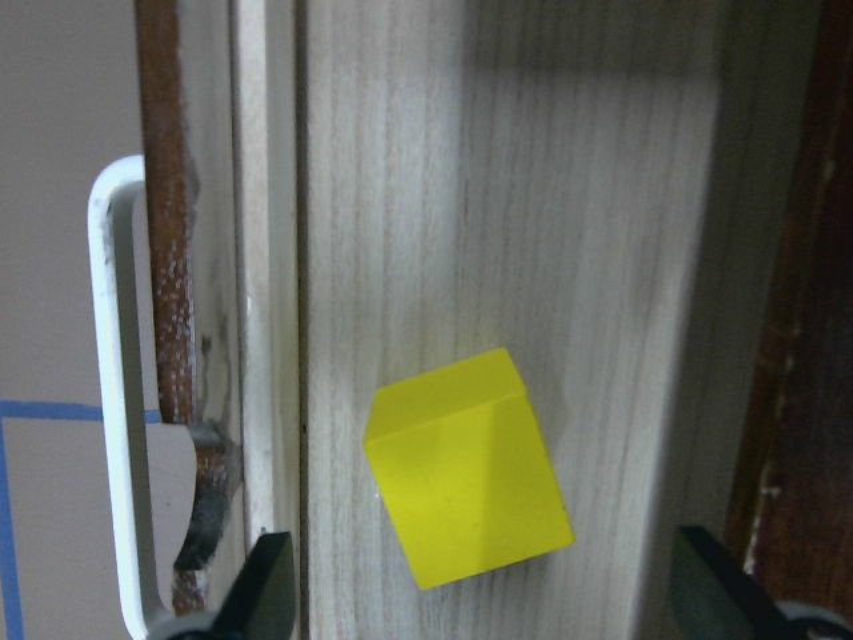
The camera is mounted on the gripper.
Looking through the gripper camera, what's the vertical distance between the gripper's aim line and the white curved handle at column 116, row 187? Answer in a sentence. To bring the jaws onto the white curved handle at column 116, row 187 vertically in the wrist view, the gripper should travel 9.3 centimetres up.
Find the left/right offset of the white curved handle at column 116, row 187 relative to the tips of the gripper. Answer in a sentence. Centering the tool tip on the white curved handle at column 116, row 187 calls for a sideways translation of 10.1 centimetres left.
Along the gripper's pointing direction, would the white curved handle at column 116, row 187 lie beyond a 1 centimetre advance? Yes.
